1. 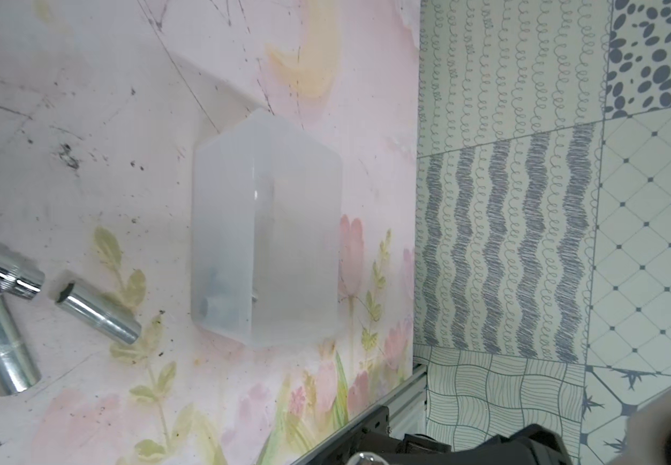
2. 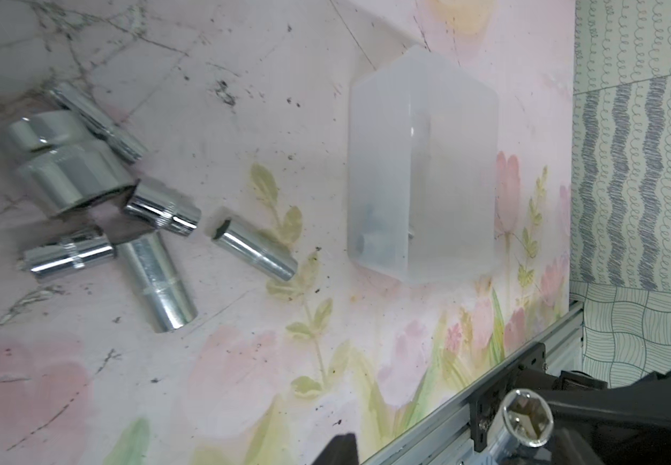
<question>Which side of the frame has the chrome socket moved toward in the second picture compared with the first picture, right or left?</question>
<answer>Right.</answer>
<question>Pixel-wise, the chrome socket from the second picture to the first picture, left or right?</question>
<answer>Left.</answer>
